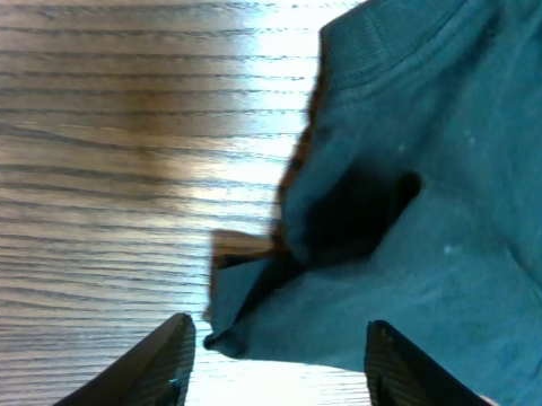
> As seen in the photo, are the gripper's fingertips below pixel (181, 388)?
No.
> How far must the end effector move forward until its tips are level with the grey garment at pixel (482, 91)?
2.3 inches forward.
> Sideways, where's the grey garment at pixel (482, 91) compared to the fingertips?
2.7 inches right, approximately.
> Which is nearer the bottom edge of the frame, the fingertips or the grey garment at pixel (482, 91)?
The fingertips are nearer the bottom of the frame than the grey garment at pixel (482, 91).
